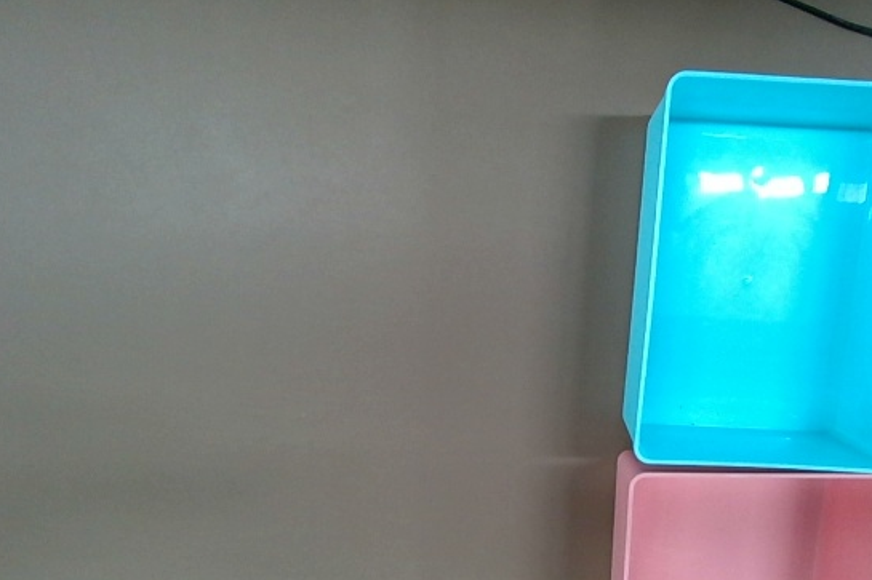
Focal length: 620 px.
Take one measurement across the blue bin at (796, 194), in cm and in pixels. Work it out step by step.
Actual size ~ 32.6 cm
Edge pixels: (777, 466), (811, 78)
Size in pixels = sqrt((811 - 777)**2 + (466 - 78)**2) = 389 px
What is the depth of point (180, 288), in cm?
60.6
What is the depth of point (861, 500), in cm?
59.7
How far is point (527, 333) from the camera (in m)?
0.617
